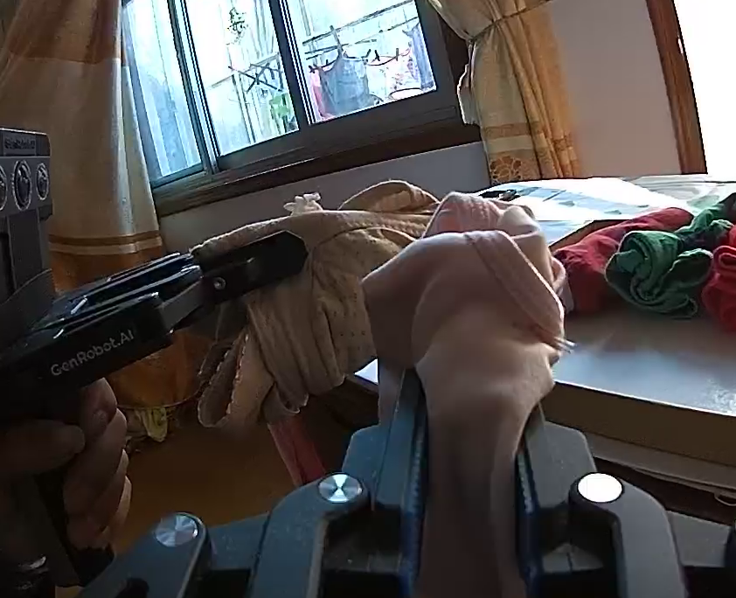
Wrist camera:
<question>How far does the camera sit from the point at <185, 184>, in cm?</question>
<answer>212.3</answer>
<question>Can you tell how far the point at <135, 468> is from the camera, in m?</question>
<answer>1.886</answer>
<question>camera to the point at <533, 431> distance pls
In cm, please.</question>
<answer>9.1</answer>
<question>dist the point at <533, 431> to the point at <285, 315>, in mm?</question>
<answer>145</answer>
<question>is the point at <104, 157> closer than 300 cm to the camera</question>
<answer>yes</answer>
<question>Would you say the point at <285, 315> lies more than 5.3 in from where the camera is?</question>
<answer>yes</answer>
